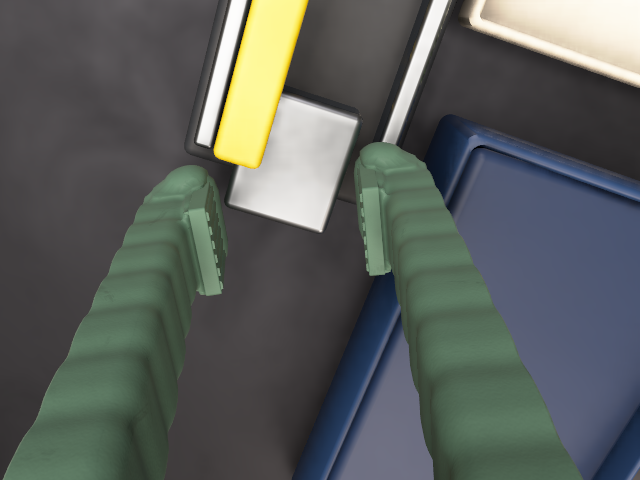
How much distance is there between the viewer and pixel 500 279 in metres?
0.24

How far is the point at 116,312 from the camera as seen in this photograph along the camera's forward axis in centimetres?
13.9

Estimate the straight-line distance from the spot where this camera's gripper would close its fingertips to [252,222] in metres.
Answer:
0.05

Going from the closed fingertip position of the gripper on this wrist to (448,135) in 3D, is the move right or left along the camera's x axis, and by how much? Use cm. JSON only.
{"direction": "right", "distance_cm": 6.5}

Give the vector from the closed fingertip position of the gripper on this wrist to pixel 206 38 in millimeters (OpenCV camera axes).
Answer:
(-36, -73, 19)

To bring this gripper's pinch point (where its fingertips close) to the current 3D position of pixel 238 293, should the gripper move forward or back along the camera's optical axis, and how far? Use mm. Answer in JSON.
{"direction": "forward", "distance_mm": 62}

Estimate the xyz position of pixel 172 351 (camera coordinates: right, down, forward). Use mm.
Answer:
(-37, 28, 151)

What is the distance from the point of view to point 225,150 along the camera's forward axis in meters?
0.21

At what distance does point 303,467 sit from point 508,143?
197 millimetres

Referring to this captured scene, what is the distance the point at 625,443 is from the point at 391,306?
0.14 meters

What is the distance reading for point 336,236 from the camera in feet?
0.94

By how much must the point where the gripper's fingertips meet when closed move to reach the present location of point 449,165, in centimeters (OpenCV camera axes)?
(6.2, -1.7, -0.3)

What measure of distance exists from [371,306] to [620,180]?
0.389ft

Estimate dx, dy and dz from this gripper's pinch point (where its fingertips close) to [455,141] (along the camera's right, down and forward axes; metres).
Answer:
(0.065, -0.026, -0.001)

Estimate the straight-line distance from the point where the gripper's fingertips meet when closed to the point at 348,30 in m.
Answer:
0.07

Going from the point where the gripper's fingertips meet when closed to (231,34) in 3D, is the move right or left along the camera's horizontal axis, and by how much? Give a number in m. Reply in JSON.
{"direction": "left", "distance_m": 0.021}

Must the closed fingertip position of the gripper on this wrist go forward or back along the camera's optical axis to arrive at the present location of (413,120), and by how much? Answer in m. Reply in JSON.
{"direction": "forward", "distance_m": 0.033}

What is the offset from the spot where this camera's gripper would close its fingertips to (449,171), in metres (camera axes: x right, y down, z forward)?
(0.062, -0.014, -0.005)

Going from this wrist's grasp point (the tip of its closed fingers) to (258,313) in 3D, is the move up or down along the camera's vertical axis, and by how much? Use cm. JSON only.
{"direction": "down", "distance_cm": 4.9}

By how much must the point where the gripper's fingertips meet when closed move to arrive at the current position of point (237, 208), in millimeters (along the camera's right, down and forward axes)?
(-20, 0, -2)
